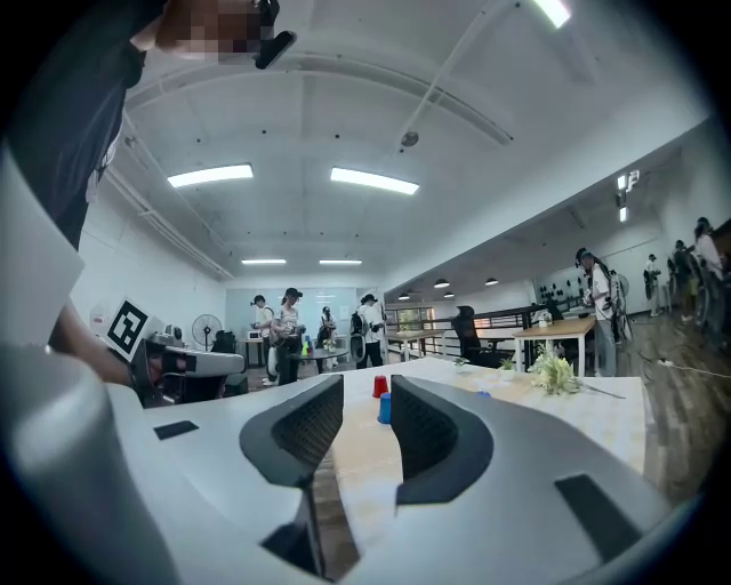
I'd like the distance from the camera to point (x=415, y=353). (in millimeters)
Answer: Estimated at 3979 millimeters.
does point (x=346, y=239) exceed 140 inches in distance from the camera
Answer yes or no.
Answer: Yes.
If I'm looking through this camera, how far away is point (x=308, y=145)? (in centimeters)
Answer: Looks like 214.6 centimeters.
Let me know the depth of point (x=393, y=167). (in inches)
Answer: The camera is 104.6 inches from point (x=393, y=167).
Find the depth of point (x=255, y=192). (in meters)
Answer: Estimated at 2.917 meters.
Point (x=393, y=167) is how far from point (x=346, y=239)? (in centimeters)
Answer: Straight line: 281.0 centimeters.
